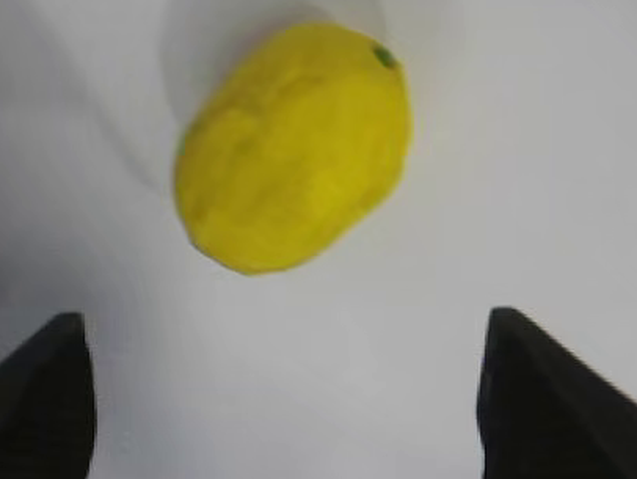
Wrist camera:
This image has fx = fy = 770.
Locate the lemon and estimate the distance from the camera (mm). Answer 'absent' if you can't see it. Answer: <295, 148>, 165 millimetres
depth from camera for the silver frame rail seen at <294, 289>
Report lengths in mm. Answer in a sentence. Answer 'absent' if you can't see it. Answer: absent
